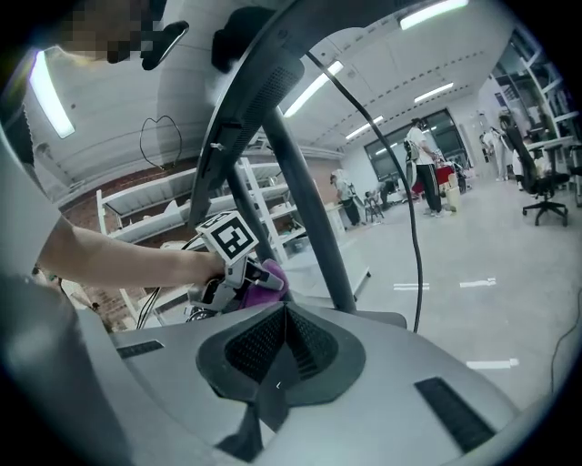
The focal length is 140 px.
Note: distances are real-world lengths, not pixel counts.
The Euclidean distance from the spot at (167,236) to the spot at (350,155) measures 645 centimetres.
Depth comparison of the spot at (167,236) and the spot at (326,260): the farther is the spot at (167,236).
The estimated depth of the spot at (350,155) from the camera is 500 centimetres.
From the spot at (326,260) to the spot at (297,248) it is 234 centimetres.
